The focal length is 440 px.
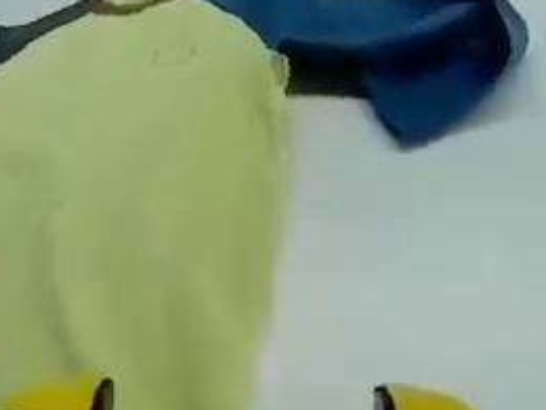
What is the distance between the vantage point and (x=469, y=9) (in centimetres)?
25.4

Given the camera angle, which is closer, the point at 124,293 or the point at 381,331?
the point at 381,331

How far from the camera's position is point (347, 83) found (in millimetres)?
258

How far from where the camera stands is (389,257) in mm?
182

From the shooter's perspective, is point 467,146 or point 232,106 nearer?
point 467,146

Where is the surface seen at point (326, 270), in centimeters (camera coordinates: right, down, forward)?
(2.3, 2.7, 18.4)

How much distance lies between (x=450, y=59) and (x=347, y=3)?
108mm

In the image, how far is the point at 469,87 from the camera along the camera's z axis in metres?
0.235

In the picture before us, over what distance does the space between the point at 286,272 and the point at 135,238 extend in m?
0.077

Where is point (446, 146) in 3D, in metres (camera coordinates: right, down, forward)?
(0.090, -0.029, 0.215)

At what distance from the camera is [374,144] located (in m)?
0.224

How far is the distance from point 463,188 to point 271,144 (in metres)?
0.100

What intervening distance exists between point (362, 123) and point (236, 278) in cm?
11.1

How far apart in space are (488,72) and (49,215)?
0.270 metres

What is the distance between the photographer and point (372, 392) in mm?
149

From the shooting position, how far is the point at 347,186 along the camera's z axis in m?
0.210

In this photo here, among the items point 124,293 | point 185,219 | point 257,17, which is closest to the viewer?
point 124,293

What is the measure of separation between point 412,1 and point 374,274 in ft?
0.765

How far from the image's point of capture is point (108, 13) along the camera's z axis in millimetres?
376

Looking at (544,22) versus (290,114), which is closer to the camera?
(290,114)

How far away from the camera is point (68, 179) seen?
242mm

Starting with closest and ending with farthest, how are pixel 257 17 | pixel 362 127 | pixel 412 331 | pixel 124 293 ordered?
pixel 412 331 < pixel 124 293 < pixel 362 127 < pixel 257 17

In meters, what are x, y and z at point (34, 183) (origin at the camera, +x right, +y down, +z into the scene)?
(-0.146, -0.012, 0.244)
